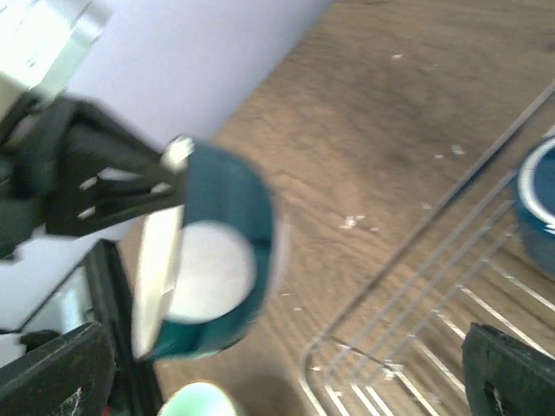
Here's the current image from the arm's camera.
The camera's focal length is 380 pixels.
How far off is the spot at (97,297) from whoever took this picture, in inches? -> 26.5 in.
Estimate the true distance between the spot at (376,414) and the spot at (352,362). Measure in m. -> 0.049 m.
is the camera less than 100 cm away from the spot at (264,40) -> Yes.
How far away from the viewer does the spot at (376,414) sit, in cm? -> 33.1 cm.
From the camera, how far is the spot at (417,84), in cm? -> 46.8 cm.
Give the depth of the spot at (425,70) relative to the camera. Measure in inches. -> 18.5 in.
